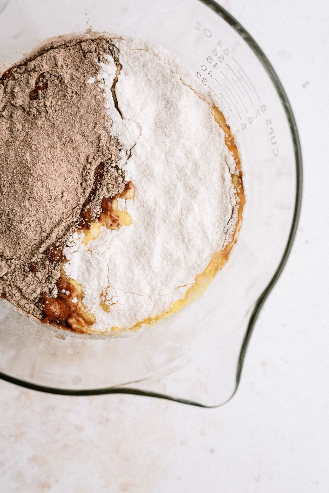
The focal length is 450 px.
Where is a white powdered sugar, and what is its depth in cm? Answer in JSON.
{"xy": [162, 189], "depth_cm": 25.7}
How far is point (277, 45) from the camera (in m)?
0.299
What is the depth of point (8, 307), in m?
0.267
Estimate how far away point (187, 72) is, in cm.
26.5
